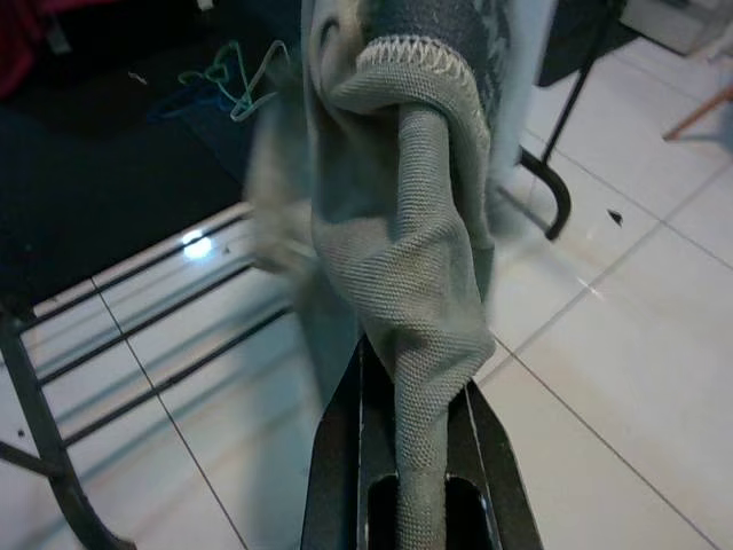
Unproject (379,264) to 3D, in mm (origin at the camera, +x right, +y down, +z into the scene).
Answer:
(2, -1, 71)

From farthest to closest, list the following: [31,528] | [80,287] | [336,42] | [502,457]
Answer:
[80,287], [31,528], [336,42], [502,457]

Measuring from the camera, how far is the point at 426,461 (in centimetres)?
6.4

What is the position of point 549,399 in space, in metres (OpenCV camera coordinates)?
(0.333, 0.233, 0.853)

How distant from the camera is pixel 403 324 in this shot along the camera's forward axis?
0.222 feet

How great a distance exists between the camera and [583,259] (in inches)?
41.59

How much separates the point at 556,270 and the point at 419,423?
105.1 cm

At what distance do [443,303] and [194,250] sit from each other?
1.04 metres

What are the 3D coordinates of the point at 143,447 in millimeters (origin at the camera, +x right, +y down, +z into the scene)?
(-382, 296, 781)

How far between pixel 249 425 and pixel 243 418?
17 mm

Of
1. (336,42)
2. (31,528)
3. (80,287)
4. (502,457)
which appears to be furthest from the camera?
(80,287)

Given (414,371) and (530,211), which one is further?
(530,211)

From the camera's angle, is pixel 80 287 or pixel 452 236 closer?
pixel 452 236

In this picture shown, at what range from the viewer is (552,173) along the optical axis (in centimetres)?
99.1

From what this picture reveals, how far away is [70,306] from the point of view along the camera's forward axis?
0.91 meters

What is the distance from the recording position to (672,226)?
1129 millimetres

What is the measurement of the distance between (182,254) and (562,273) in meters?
0.84

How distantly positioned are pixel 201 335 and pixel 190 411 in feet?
0.49

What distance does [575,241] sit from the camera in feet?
3.56

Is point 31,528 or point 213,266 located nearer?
point 31,528

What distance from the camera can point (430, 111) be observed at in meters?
0.08

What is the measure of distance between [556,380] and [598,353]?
11.9 centimetres

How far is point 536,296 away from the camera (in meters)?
0.99
